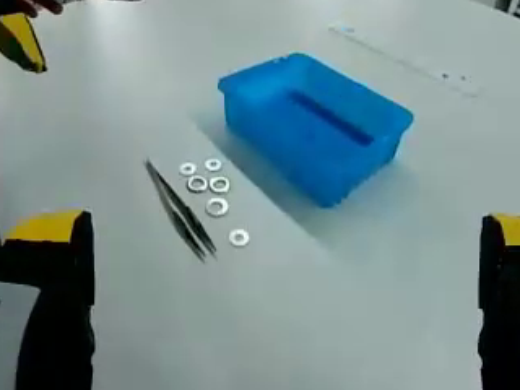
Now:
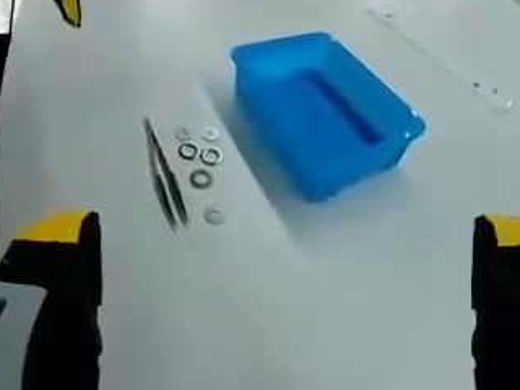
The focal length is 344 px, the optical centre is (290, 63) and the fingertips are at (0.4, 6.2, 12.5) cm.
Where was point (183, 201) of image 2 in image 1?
[205, 231]
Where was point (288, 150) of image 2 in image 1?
[291, 164]
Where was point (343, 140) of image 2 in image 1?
[339, 146]
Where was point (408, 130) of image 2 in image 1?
[398, 125]
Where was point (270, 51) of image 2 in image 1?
[253, 77]
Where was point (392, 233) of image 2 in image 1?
[406, 220]
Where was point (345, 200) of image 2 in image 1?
[355, 200]
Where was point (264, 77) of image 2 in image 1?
[251, 102]
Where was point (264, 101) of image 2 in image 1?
[256, 125]
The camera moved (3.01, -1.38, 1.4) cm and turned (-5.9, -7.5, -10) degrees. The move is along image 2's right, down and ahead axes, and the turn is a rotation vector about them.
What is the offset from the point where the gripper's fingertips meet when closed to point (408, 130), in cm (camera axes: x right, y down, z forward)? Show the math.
In image 1: (398, 125)
Lens distortion: small
Corrected for the turn = (398, 125) rotated by (5.9, 7.5, 10) degrees = (437, 114)
Parallax in x = 437 − 408 = 29 px
Pixels from centre = 437 − 290 = 147 px
Depth = (focal length × move right − pixels from centre × move ahead) / parallax = (344 × 3.01 − 147 × 1.4) / 29 = (1035.44 − 205.8) / 29 = 829.64 / 29 = 28.6 cm
Right of the camera ≈ 10.3 cm
Down from the camera ≈ 5.9 cm
From the fingertips = (right, down, depth) − fingertips = (10.3, 5.9, 28.6) − (0.4, 6.2, 12.5) = (9.9, -0.3, 16.1) cm
Between the fingers? no
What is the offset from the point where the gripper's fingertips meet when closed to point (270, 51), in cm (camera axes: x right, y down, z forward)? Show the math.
In image 1: (253, 77)
Lens distortion: small
Corrected for the turn = (253, 77) rotated by (5.9, 7.5, 10) degrees = (299, 39)
Parallax in x = 299 − 270 = 29 px
Pixels from centre = 299 − 290 = 9 px
Depth = (focal length × move right − pixels from centre × move ahead) / parallax = (344 × 3.01 − 9 × 1.4) / 29 = (1035.44 − 12.6) / 29 = 1022.84 / 29 = 35.3 cm
Right of the camera = (x − centre x) × depth / focal length = (270 − 290) × 35.3 / 344 = -2.1 cm
Down from the camera = (y − centre y) × depth / focal length = (51 − 63) × 35.3 / 344 = -1.2 cm
From the fingertips = (right, down, depth) − fingertips = (-2.1, -1.2, 35.3) − (0.4, 6.2, 12.5) = (-2.5, -7.4, 22.8) cm
Between the fingers? no
